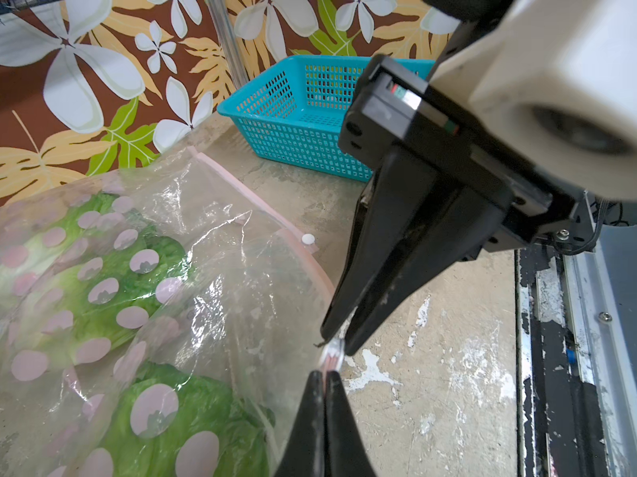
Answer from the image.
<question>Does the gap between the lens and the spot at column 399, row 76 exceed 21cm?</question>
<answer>No.</answer>
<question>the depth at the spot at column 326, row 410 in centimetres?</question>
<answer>7.5cm.</answer>
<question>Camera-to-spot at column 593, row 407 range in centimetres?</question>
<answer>22.7cm.</answer>
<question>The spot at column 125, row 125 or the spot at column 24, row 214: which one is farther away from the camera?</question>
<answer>The spot at column 125, row 125.</answer>
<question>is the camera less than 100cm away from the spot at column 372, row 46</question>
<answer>Yes.</answer>
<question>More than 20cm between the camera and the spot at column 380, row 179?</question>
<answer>No.</answer>
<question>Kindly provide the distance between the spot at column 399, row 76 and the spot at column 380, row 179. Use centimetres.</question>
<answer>3.9cm.</answer>
